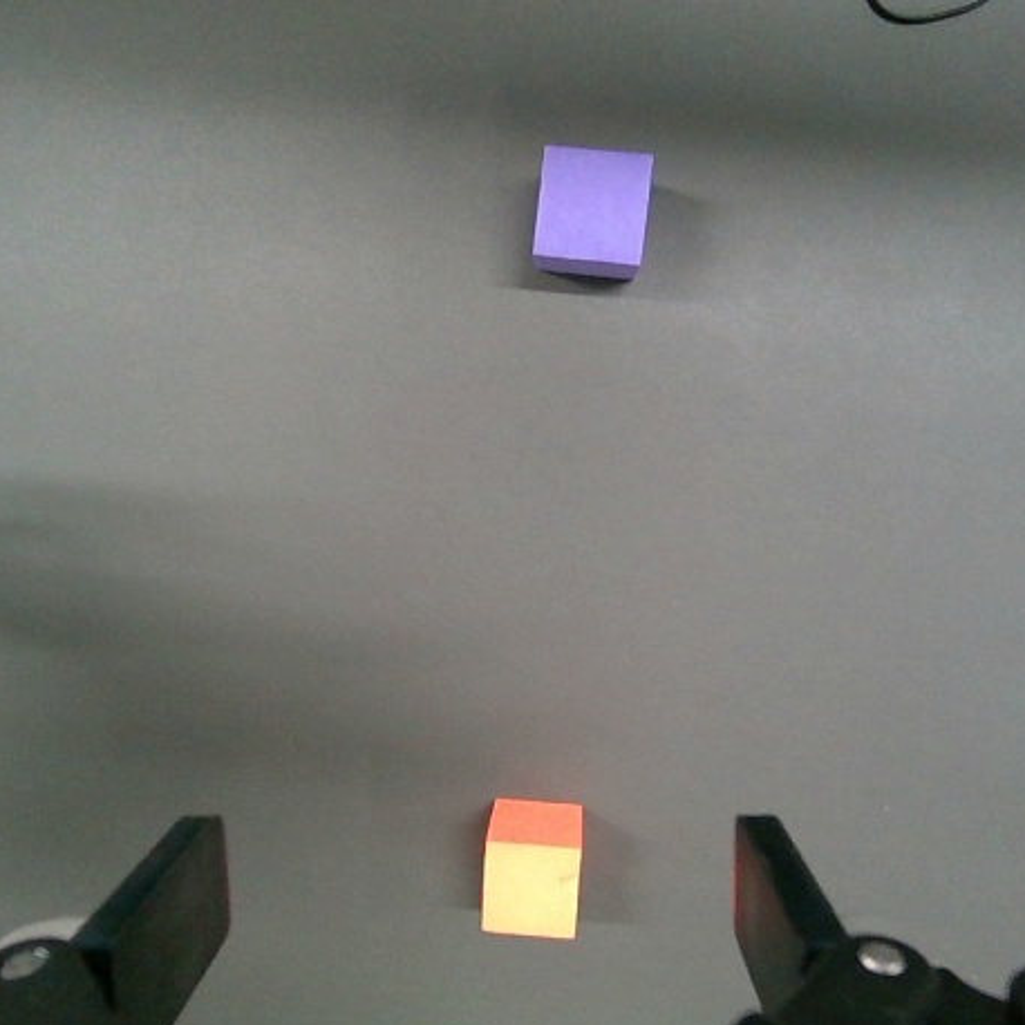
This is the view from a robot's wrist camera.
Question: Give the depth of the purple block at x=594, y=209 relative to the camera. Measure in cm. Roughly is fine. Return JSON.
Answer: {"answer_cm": 48}

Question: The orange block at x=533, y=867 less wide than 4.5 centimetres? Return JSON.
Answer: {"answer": false}

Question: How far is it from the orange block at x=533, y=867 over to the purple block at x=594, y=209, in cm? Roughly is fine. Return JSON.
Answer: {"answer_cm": 39}

